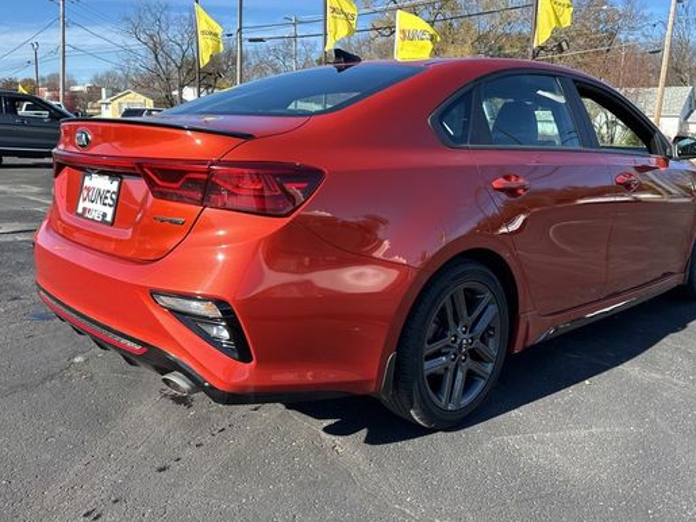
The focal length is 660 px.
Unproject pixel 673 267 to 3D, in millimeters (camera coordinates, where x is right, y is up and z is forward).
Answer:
(2210, -40, 4451)

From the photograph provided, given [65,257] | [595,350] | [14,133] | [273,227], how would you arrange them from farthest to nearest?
[14,133] > [595,350] > [65,257] > [273,227]

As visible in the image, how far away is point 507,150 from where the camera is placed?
9.91 feet

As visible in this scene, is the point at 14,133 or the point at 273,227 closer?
the point at 273,227

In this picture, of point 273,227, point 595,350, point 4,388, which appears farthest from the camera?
point 595,350

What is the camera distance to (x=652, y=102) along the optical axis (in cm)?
4860

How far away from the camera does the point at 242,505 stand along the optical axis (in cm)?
238

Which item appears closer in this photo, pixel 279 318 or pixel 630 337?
pixel 279 318

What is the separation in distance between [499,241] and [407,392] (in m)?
0.77

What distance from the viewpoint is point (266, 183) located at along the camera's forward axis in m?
2.22

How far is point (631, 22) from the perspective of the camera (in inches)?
1874

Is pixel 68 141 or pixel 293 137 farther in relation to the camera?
pixel 68 141

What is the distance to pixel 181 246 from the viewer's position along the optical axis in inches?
90.2

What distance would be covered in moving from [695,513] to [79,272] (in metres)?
2.49

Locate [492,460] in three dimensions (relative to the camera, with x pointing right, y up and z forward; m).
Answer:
(0.59, -0.81, 2.71)

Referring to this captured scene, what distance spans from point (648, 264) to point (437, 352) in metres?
1.99

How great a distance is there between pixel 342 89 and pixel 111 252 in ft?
3.97

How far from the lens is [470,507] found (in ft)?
7.86

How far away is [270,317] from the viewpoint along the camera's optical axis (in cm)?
223

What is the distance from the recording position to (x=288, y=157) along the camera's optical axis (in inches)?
89.7

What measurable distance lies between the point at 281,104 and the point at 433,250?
981 mm

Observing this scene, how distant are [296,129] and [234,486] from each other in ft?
4.41

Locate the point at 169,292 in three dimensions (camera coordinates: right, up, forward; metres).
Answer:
(-0.61, -0.11, 2.27)
